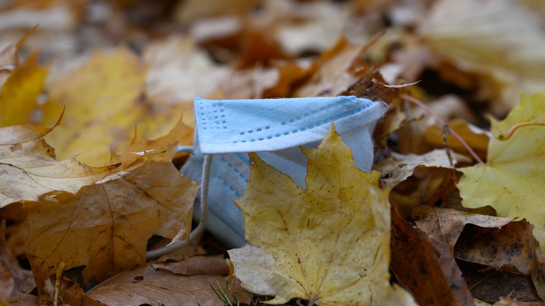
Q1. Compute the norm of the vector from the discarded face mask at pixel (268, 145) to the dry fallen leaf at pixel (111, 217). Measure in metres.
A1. 0.10

